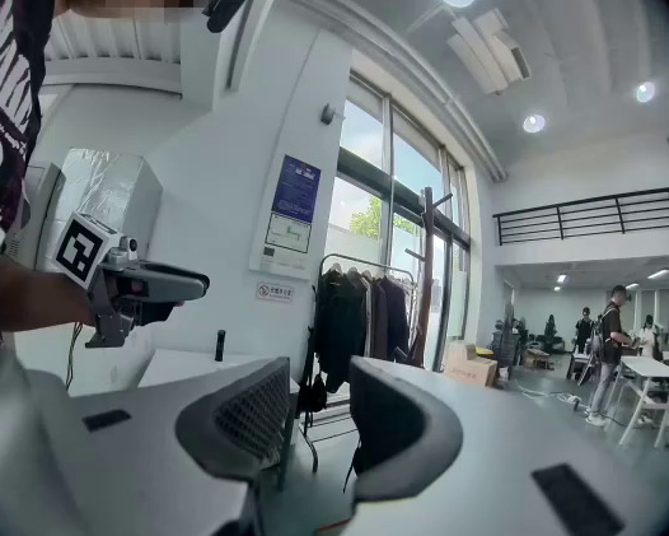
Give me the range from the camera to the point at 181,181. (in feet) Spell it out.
three feet
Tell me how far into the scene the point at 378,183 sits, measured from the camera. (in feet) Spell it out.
seven feet
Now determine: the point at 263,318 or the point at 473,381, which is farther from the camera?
the point at 473,381
